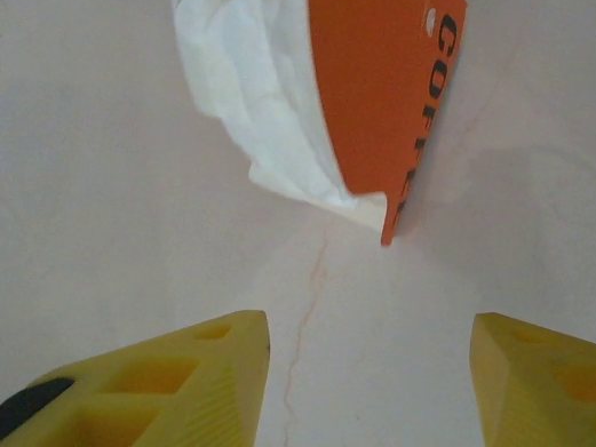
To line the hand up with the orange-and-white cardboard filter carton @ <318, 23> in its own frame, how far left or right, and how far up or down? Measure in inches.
0.6 in left, 2.1 in up
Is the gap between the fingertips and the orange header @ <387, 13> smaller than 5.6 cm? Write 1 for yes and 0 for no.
0
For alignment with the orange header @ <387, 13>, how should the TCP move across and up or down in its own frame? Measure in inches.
0.2 in right, 2.1 in up
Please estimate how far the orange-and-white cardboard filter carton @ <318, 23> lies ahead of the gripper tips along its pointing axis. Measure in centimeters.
Roughly 5.8 cm
